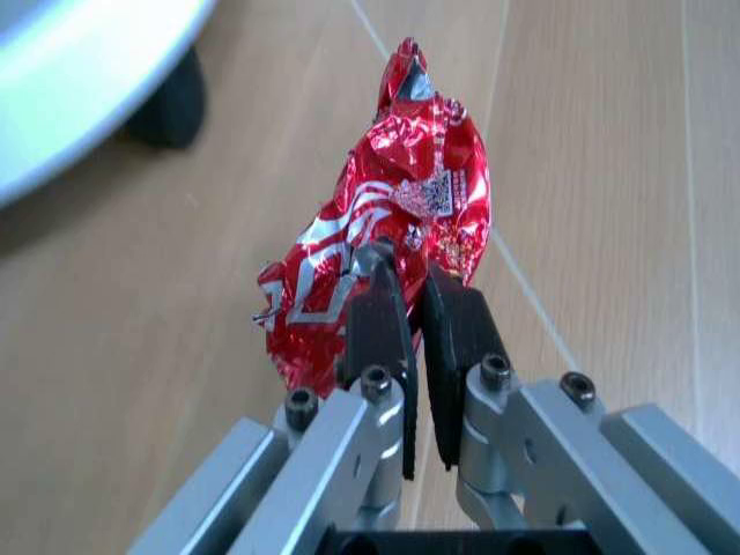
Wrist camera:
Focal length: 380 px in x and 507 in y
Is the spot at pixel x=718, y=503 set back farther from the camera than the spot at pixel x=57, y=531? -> nope
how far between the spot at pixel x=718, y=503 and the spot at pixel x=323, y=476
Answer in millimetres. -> 65 mm
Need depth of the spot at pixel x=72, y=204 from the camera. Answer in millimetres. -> 286 mm
